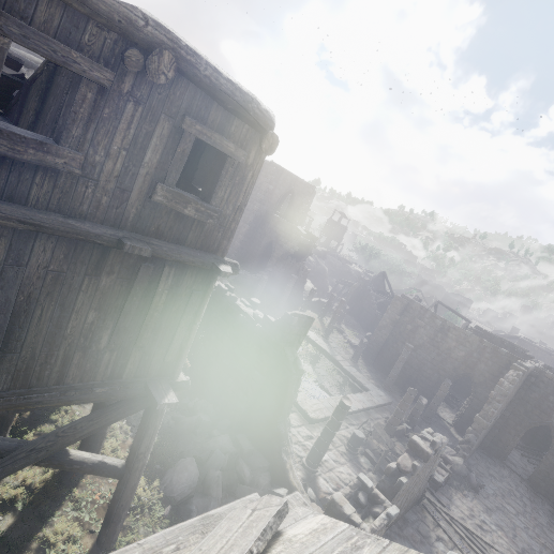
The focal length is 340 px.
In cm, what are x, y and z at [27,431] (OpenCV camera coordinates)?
(-662, 406, 965)

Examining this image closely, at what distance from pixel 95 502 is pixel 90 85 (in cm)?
945

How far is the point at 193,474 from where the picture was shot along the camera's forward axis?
1061 cm

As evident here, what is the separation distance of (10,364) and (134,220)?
2708mm

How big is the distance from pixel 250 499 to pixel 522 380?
80.8ft

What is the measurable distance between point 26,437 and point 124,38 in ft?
32.2

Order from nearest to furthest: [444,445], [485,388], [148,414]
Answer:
[148,414] → [444,445] → [485,388]

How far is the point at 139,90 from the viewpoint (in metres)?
4.68

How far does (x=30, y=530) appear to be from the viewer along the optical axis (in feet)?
25.5

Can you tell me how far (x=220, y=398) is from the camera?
14.5 m

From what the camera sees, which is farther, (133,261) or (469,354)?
(469,354)

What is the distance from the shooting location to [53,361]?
18.4 ft

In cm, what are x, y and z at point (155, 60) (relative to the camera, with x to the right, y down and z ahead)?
(-164, -296, 458)

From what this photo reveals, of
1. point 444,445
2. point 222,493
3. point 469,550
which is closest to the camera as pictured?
point 222,493

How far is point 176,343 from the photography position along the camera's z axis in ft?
23.2

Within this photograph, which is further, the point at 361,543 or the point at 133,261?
the point at 133,261

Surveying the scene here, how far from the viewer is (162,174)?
5386mm

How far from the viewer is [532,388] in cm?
2303

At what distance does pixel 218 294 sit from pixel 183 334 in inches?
341

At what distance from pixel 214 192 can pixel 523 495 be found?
86.1 ft

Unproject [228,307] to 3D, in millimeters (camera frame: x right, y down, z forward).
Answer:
(-2075, 1255, 15099)

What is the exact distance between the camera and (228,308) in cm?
1509

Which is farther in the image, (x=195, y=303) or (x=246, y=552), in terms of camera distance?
(x=195, y=303)
